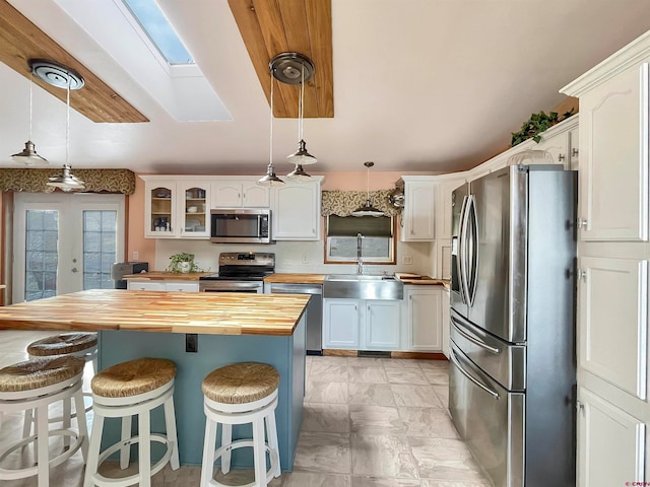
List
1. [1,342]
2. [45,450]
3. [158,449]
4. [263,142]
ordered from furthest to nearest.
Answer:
1. [1,342]
2. [263,142]
3. [158,449]
4. [45,450]

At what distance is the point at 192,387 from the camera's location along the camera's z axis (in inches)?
66.6

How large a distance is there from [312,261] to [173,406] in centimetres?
265

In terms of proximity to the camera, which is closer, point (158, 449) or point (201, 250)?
point (158, 449)

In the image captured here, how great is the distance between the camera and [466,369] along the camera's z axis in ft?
6.08

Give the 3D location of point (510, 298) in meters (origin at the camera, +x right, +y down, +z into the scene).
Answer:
(0.94, 0.28, 1.44)

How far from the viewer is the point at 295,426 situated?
1807 mm

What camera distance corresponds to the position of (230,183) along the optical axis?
12.5ft

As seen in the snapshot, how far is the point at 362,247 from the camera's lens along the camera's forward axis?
4.05 metres

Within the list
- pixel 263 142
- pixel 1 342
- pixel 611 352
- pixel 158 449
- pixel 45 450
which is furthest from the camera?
pixel 1 342

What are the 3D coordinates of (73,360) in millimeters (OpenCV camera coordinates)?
(-1375, 642, 1562)

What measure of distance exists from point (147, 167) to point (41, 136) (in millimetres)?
1191

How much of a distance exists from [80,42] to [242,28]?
0.95 metres

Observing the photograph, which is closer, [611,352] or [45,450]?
[611,352]

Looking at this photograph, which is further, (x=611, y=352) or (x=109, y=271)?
(x=109, y=271)

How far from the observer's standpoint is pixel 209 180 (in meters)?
3.81

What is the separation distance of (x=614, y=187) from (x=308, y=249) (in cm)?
325

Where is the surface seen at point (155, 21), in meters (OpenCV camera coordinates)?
(-1.08, -1.41, 1.82)

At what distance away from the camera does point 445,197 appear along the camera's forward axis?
349 centimetres

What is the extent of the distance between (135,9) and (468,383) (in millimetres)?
3079

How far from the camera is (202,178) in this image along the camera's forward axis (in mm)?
3799

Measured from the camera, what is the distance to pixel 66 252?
4305 mm

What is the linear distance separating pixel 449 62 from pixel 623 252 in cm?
131
